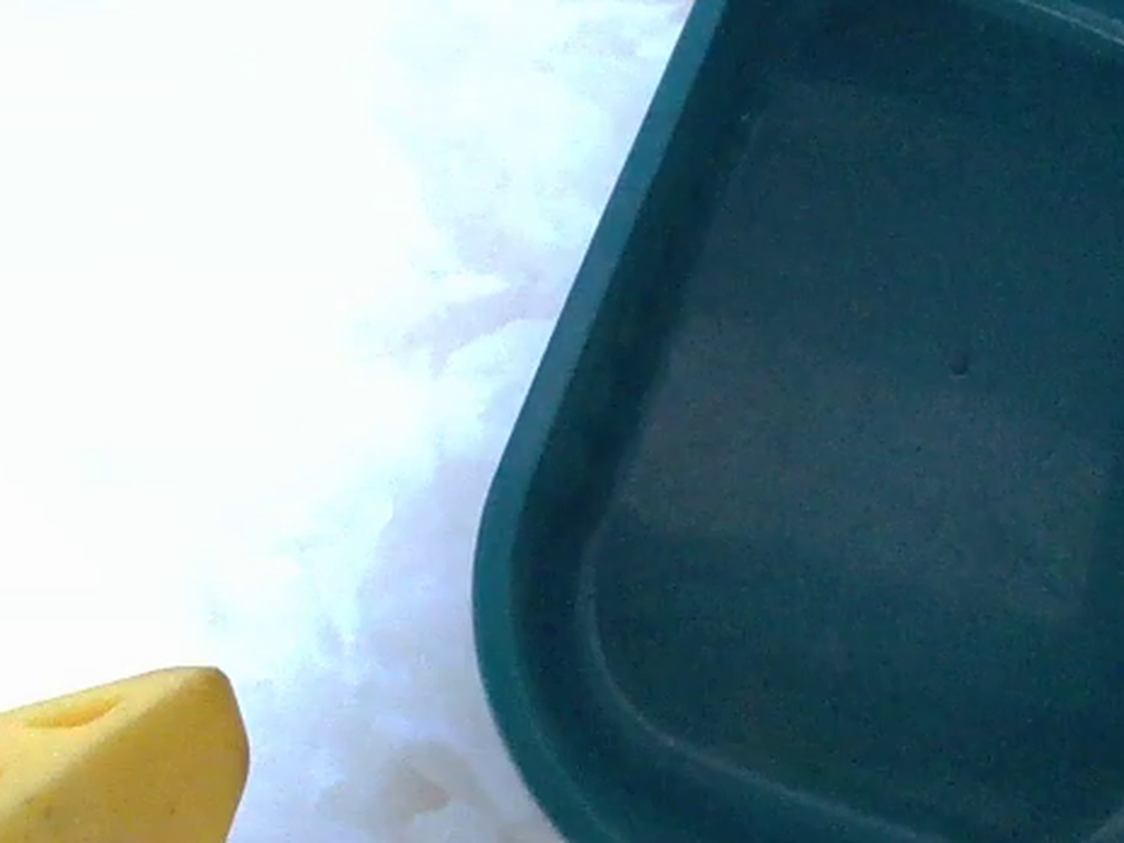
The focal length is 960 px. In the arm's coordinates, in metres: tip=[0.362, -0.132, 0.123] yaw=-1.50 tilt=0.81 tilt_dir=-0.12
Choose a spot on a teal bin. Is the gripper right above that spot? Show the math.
Teal bin: pixel (1016, 379)
Where the gripper would land: (610, 715)
Offset right in the picture ≈ 0.095 m
Offset up in the picture ≈ 0.077 m
Picture right, in the arm's axes = (cos(yaw), sin(yaw)) = (cos(-1.50), sin(-1.50)) = (0.071, -0.997)
Picture up, in the arm's axes = (-sin(yaw), cos(yaw)) = (0.997, 0.071)
Move = offset right × picture right + offset up × picture up = 0.095 × (0.071, -0.997) + 0.077 × (0.997, 0.071) = (0.084, -0.089) m
Goal = tip + move = (0.362, -0.132) + (0.084, -0.089) = (0.446, -0.221) m
Length of the move = √(0.084² + (-0.089)²) = 0.122 m
Lined up (within 0.02 m)? 0.122 ≥ 0.02, so no
